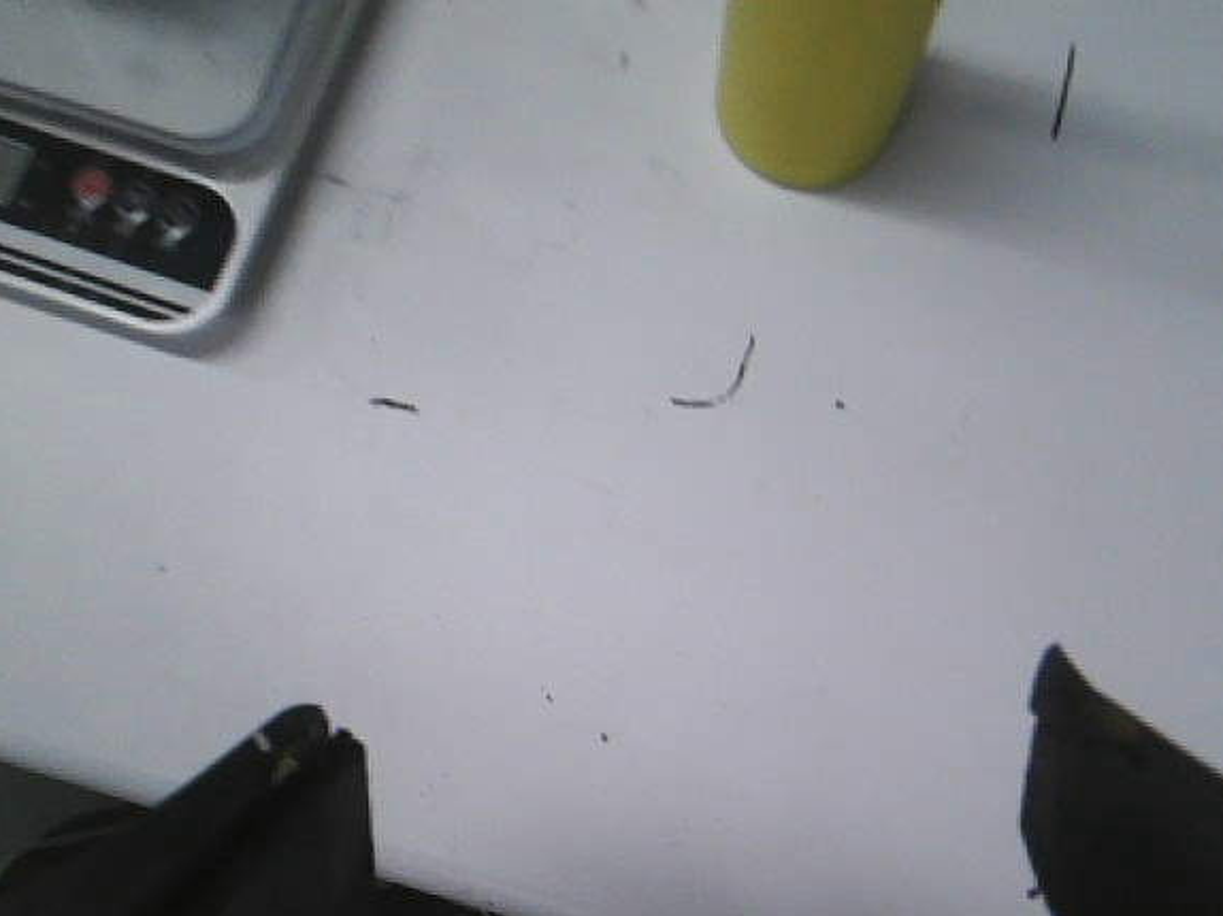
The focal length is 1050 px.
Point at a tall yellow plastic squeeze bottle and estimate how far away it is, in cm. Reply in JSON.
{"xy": [814, 75], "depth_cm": 30.7}
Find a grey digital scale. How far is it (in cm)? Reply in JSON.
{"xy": [152, 118], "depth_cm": 32.5}
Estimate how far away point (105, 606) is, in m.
0.323
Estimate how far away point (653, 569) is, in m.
0.333
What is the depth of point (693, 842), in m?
0.311
